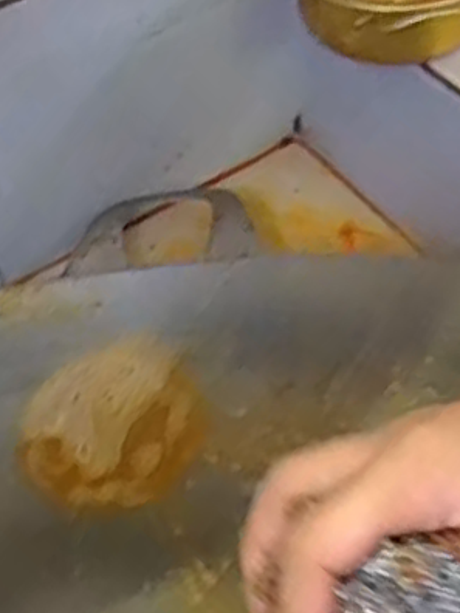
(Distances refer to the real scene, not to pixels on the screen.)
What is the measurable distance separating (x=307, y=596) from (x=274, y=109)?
777 millimetres

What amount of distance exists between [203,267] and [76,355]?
0.139 m

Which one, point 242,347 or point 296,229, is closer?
point 242,347

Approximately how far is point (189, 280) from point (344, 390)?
0.181 m

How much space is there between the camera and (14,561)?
2.295 ft

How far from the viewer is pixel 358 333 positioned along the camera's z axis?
0.772 meters

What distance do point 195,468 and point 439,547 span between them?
512mm

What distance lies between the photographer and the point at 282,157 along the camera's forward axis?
3.188 feet

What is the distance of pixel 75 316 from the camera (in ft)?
2.702

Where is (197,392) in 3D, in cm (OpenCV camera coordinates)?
(-2.8, 7.4, 79.1)

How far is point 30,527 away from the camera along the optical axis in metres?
0.729

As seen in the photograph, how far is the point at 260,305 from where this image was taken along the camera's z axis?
2.639ft

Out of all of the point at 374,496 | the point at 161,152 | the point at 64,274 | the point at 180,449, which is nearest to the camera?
the point at 374,496

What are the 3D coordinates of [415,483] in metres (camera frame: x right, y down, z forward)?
(0.050, 0.048, 0.247)

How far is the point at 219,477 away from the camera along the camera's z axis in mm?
737

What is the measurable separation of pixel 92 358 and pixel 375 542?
1.929ft

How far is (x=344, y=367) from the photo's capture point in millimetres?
766

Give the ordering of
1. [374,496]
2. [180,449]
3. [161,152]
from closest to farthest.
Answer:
1. [374,496]
2. [180,449]
3. [161,152]

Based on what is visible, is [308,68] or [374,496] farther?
[308,68]

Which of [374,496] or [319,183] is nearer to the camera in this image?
[374,496]

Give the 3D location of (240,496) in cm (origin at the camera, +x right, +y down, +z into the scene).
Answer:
(0.8, 14.9, 71.7)

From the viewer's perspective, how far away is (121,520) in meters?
0.726

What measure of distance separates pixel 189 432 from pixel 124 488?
0.235 feet
